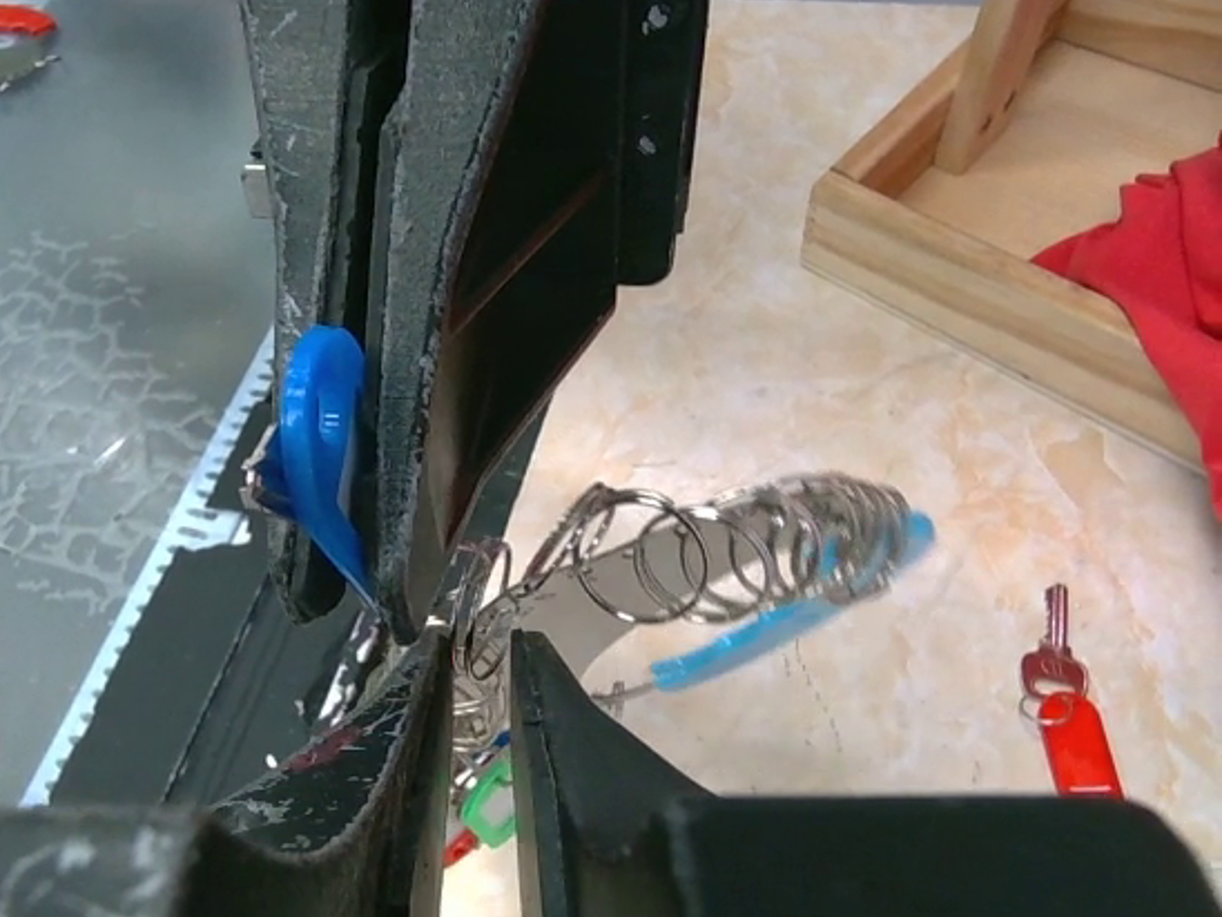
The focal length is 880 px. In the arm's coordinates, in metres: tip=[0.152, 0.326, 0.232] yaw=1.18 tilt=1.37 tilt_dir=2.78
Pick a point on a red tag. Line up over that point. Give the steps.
Red tag: at (1071, 724)
Going straight down, the gripper lands at: (486, 648)
Gap right in the picture ≈ 0.198 m
Gap up in the picture ≈ 0.038 m (measured parallel to the ground, though from here the point appears below the landing spot)
Picture right, in the arm's axes = (cos(yaw), sin(yaw)) = (cos(1.18), sin(1.18)) = (0.381, 0.925)
Picture up, in the arm's axes = (-sin(yaw), cos(yaw)) = (-0.925, 0.381)
Move = gap right × picture right + gap up × picture up = 0.198 × (0.381, 0.925) + 0.038 × (-0.925, 0.381) = (0.040, 0.198) m
Goal = tip + move = (0.152, 0.326) + (0.040, 0.198) = (0.192, 0.524) m
Distance to move = √(0.040² + 0.198²) = 0.202 m
Lined up already (within 0.02 m)? 0.202 ≥ 0.02, so no
